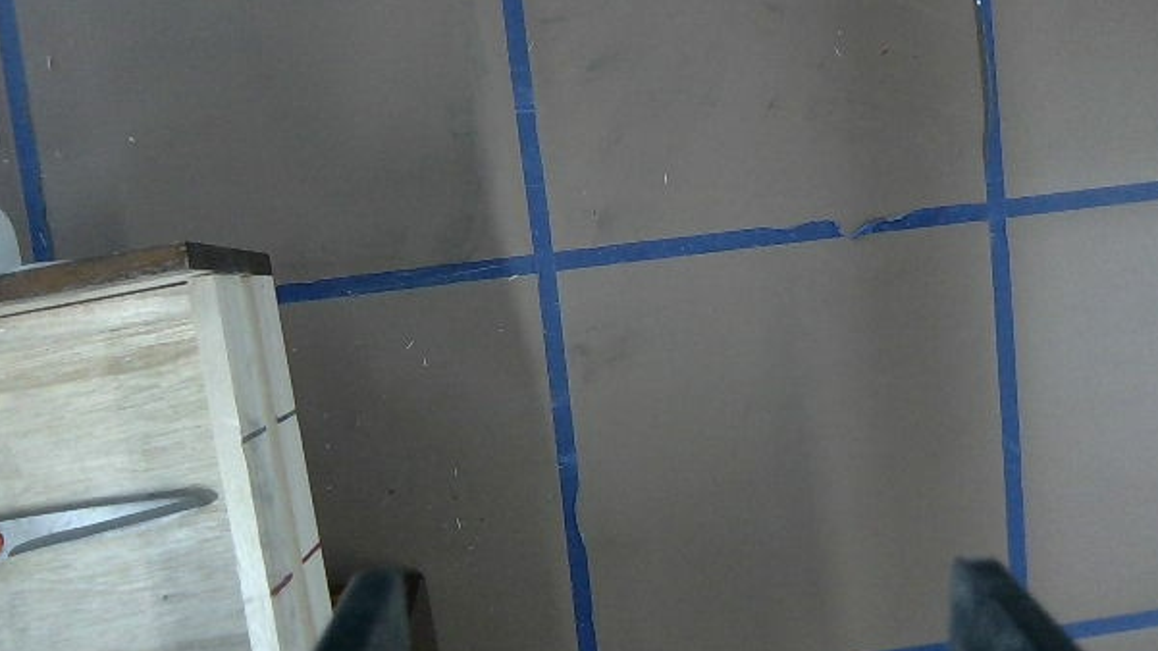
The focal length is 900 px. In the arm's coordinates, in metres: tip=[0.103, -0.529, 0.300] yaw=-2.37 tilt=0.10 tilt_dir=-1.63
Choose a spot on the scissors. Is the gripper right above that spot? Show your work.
Scissors: pixel (29, 530)
Going straight down, the gripper lands at: (591, 350)
Error right in the picture ≈ -0.216 m
Error up in the picture ≈ -0.046 m
Picture right, in the arm's axes = (cos(yaw), sin(yaw)) = (cos(-2.37), sin(-2.37)) = (-0.717, -0.697)
Picture up, in the arm's axes = (-sin(yaw), cos(yaw)) = (0.697, -0.717)
Move = error right × picture right + error up × picture up = -0.216 × (-0.717, -0.697) + (-0.046) × (0.697, -0.717) = (0.123, 0.184) m
Target = tip + move = (0.103, -0.529) + (0.123, 0.184) = (0.226, -0.345) m
Distance to move = √(0.123² + 0.184²) = 0.221 m
Lined up (within 0.02 m)? 0.221 ≥ 0.02, so no
